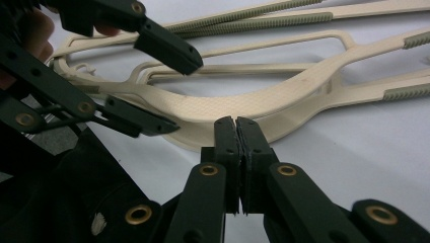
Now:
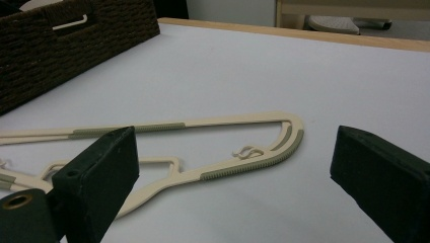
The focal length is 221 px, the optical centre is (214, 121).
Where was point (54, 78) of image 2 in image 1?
out of view
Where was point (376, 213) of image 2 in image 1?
on the gripper
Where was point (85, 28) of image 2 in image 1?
out of view
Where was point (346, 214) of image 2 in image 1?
out of view
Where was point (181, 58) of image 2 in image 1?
out of view
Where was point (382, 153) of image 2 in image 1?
on the gripper
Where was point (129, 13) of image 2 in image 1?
out of view
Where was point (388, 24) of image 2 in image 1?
out of view
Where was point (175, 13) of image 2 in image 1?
out of view
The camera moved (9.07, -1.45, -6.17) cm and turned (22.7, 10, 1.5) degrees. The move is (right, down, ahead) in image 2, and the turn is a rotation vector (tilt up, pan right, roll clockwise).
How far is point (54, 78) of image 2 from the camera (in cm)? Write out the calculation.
Same point in image 1: out of view, so can't triangulate
Depth by eye ~ 38.9 cm
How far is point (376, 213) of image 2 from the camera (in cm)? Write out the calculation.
Same point in image 1: it moves with the camera, so can't triangulate
Depth by eye ~ 7.6 cm
